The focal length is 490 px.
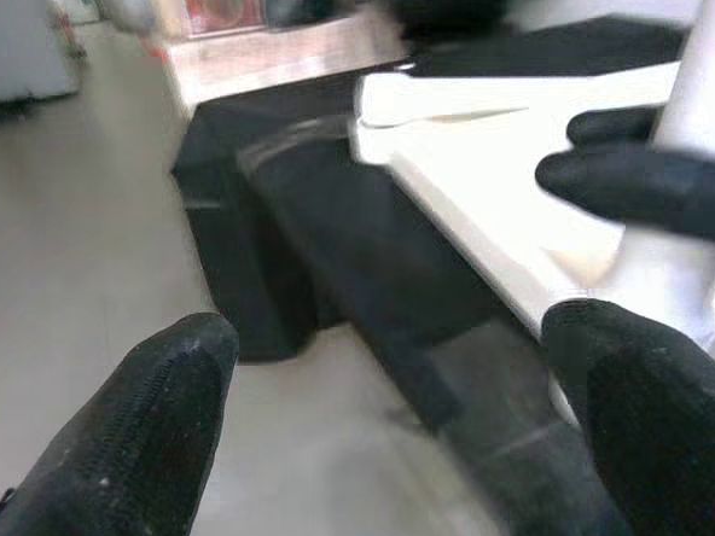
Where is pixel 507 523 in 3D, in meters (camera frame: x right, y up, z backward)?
(0.063, -0.108, -0.207)

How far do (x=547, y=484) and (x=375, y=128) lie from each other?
0.33 m

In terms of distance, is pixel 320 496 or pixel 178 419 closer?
pixel 178 419

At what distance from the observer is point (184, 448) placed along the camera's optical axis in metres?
0.07

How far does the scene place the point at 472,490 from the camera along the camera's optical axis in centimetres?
22.7

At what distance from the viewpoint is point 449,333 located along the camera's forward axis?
28.7 cm

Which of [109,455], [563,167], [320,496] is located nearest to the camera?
[109,455]

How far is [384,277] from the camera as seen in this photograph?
332 millimetres

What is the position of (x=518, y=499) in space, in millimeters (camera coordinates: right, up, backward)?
(70, -100, -213)

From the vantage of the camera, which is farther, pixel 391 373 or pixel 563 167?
pixel 391 373

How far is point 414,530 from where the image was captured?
32.75 inches

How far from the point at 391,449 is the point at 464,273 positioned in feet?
2.28

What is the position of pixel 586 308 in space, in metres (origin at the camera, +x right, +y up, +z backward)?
(0.042, -0.007, -0.090)

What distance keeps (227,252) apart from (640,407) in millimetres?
859

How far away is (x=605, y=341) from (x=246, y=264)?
0.83m

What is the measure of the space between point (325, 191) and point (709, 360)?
381 mm

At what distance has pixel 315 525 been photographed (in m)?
0.84

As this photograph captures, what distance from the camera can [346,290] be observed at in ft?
1.08

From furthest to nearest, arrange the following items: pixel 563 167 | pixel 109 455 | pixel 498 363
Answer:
pixel 498 363 > pixel 563 167 > pixel 109 455

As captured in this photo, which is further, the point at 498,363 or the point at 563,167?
the point at 498,363

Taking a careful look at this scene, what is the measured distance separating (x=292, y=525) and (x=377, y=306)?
0.68m

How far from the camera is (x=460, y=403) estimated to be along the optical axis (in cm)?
25.5

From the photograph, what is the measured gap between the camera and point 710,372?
0.217ft
